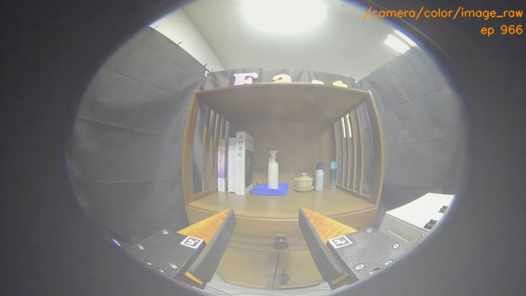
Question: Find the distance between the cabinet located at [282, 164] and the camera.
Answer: I'd estimate 63.9 cm.

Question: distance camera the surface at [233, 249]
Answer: About 25.2 cm from the camera.

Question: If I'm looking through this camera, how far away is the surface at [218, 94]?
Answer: It's 36.1 cm away.

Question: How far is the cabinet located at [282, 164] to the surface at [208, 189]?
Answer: About 35.3 cm apart.

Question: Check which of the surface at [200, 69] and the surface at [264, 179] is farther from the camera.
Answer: The surface at [200, 69] is the farther one.

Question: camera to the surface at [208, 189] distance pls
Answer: Close to 45.1 cm.

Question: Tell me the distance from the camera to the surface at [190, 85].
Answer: It's about 103.9 cm away.

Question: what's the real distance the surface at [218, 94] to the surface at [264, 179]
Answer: Around 47.0 cm.

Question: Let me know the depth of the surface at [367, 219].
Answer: Somewhere near 24.3 cm.

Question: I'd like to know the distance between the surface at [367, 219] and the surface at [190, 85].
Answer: They're about 166.0 cm apart.

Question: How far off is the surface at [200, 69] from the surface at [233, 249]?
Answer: approx 186.8 cm

